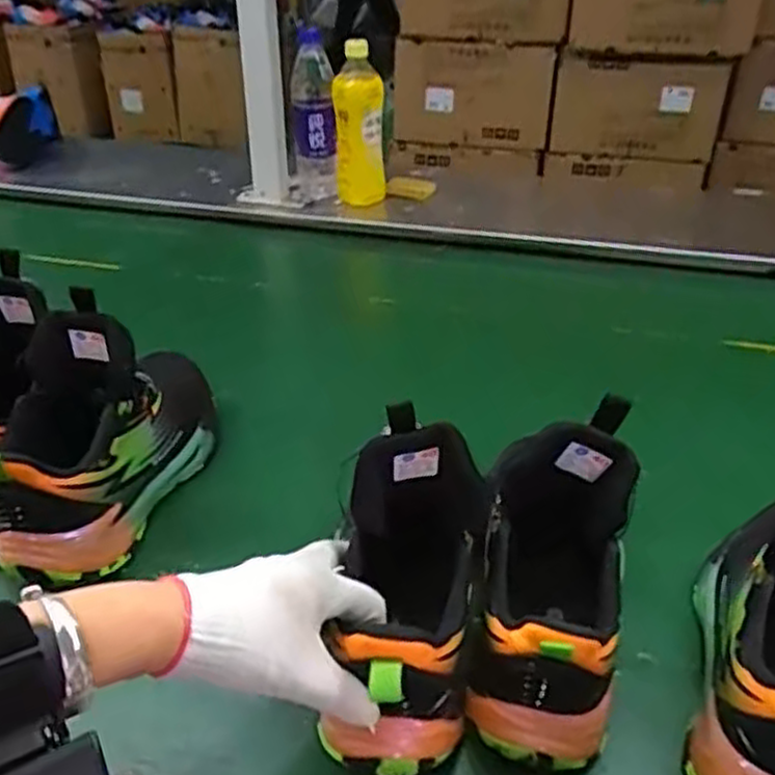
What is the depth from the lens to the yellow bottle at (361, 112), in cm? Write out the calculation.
Edges: (357, 38), (359, 207)
Real span across the line of sight ~ 23.8 cm
Apparent span = sqrt((359 - 357)**2 + (207 - 38)**2) = 169 px
Focal length ~ 790 px
Distance = focal length * real span / apparent span = 790 * 23.8 / 169 = 111.3 cm
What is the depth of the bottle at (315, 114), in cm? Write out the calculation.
Edges: (309, 25), (315, 201)
Real span across the line of sight ~ 25.3 cm
Apparent span = sqrt((315 - 309)**2 + (201 - 25)**2) = 176 px
Distance = focal length * real span / apparent span = 790 * 25.3 / 176 = 113.6 cm
